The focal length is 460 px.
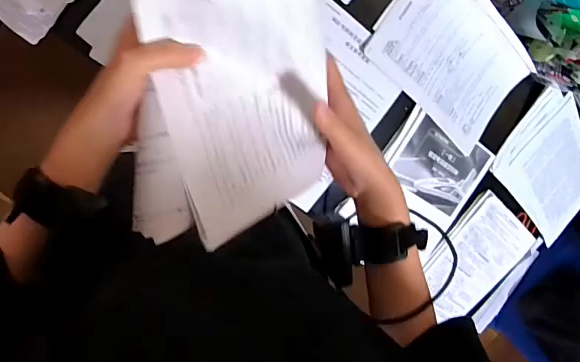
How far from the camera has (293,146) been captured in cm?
41.0

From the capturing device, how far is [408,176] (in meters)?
0.797

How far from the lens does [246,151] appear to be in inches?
14.73

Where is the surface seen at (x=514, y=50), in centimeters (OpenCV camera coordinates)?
(42.3, -21.7, 74.8)

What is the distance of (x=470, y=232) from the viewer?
89.0cm

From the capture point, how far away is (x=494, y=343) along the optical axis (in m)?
2.102

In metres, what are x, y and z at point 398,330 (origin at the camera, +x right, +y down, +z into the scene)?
(0.110, 0.145, 0.424)

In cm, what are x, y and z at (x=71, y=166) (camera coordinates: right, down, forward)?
(-16.8, -0.9, 32.7)

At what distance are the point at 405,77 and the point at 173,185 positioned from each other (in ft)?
1.696

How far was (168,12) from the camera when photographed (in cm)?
29.1

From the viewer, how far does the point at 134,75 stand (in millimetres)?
312

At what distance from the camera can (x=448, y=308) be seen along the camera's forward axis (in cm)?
97.3

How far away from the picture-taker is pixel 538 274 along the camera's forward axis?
1335mm
